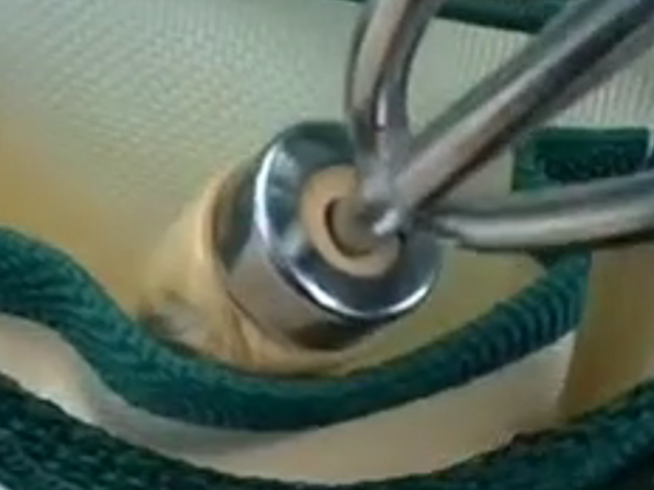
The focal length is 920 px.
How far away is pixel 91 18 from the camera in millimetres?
113

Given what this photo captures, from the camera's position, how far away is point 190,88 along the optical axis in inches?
4.42

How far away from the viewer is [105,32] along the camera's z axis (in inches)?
4.45

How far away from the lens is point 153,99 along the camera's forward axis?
11.4cm

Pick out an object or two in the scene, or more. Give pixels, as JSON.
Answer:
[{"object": "metal fork", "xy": [483, 94]}]
